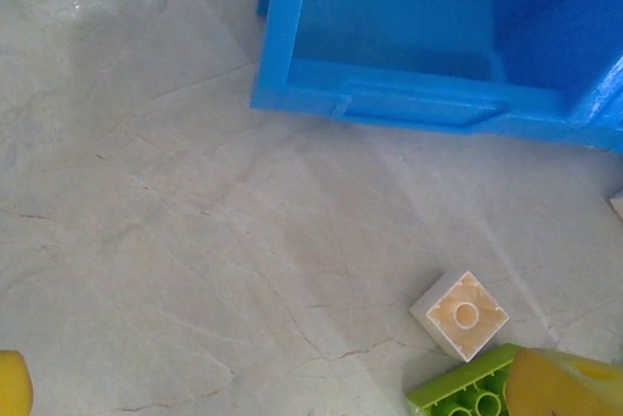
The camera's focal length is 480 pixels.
Operator: Tell me whether the small cream brick at (460, 315) is left or right of the end effector.
Robot: Right.
Operator: What two moves in the plane normal to the approach direction would put the TCP in line with the green lego at (458, 410)? Measure in inches. A rough figure will do.
Robot: Right 4 inches, down 5 inches.
Operator: The green lego at (458, 410): still ahead of the fingertips after they advance 2 inches in the direction they face? Yes or no?
Robot: Yes.
Operator: Forward distance along the tool axis, fingertips to the small cream brick at (460, 315)? Measure in inches. A rough figure will do.
Robot: 5 inches.
